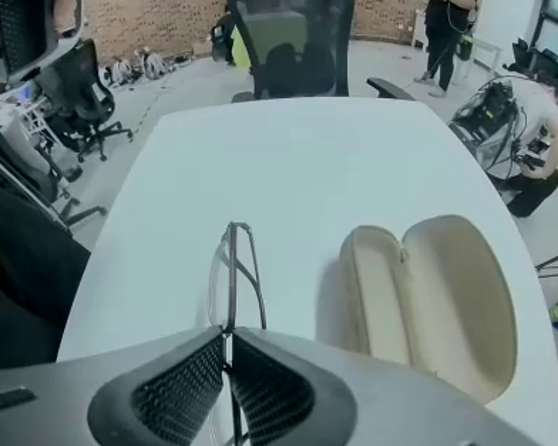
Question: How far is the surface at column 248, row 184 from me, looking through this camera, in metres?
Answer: I'd say 0.288 m.

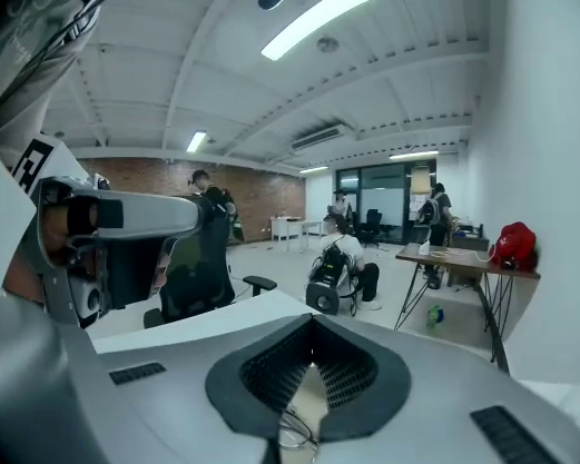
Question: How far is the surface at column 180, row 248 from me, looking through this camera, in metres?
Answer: I'd say 0.914 m.

